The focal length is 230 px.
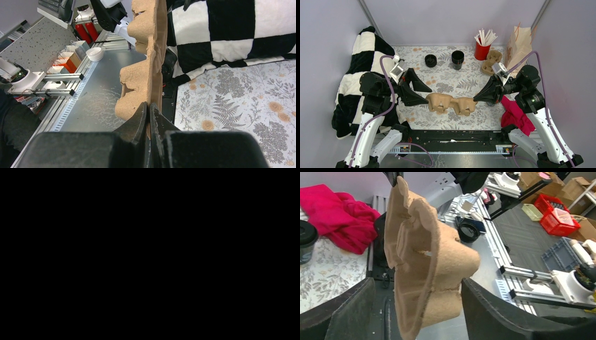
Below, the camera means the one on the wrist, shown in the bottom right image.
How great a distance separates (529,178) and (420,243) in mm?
3703

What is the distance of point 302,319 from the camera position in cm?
7.3

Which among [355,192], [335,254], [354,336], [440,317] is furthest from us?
[355,192]

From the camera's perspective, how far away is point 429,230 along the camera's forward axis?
0.160 metres

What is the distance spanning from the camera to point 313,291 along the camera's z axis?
0.529 metres

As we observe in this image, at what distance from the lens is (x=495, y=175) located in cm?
146.7

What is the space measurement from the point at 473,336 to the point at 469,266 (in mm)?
54

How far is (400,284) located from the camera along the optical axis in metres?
0.187

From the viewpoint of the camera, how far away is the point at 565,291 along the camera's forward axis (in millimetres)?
951

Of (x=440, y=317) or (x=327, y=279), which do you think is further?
(x=327, y=279)

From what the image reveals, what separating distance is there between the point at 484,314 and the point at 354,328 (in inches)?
2.33

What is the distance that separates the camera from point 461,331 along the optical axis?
0.651m

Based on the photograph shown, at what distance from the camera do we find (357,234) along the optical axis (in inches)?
26.35

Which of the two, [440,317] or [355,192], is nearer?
[440,317]

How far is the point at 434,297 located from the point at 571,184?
15.697ft

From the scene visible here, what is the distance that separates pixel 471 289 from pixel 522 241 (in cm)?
303.6

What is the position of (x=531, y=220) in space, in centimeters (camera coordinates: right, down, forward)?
(126.6, -54.9, 360.2)

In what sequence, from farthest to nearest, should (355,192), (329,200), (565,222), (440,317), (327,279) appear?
(565,222)
(355,192)
(329,200)
(327,279)
(440,317)

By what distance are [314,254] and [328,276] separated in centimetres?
8.2

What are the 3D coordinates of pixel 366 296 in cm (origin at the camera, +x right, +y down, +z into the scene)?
(-4.6, 2.3, 12.4)

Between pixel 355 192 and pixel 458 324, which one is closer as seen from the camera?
pixel 458 324

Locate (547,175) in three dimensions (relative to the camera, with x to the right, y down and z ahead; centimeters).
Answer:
(150.5, -122.4, 357.6)

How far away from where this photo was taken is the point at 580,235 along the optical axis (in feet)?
11.840
